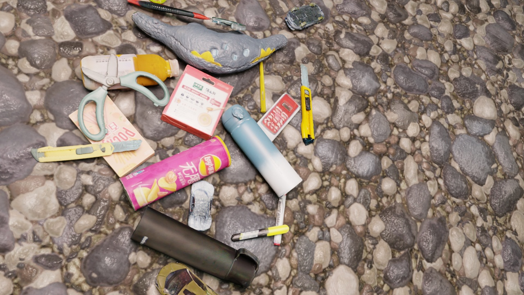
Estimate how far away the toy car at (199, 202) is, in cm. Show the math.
Edges: (203, 180), (198, 231)
True size across the line of sight ~ 10.4 cm
Size in the image = sqrt((203 - 198)**2 + (231 - 180)**2) = 51 px
Focal length ~ 380 px
Distance from the camera = focal length * true size / size in the image = 380 * 10.4 / 51 = 77.5 cm
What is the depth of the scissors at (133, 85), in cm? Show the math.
Edges: (80, 128), (164, 83)
True size across the line of sight ~ 18.7 cm
Size in the image = sqrt((164 - 80)**2 + (128 - 83)**2) = 95 px
Distance from the camera = focal length * true size / size in the image = 380 * 18.7 / 95 = 74.8 cm
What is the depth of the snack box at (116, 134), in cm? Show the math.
Edges: (86, 104), (138, 165)
True size across the line of sight ~ 16.1 cm
Size in the image = sqrt((138 - 86)**2 + (165 - 104)**2) = 80 px
Distance from the camera = focal length * true size / size in the image = 380 * 16.1 / 80 = 76.5 cm
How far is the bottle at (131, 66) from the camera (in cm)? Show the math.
Edges: (81, 73), (179, 70)
True size across the line of sight ~ 20.2 cm
Size in the image = sqrt((179 - 81)**2 + (73 - 70)**2) = 98 px
Distance from the camera = focal length * true size / size in the image = 380 * 20.2 / 98 = 78.3 cm
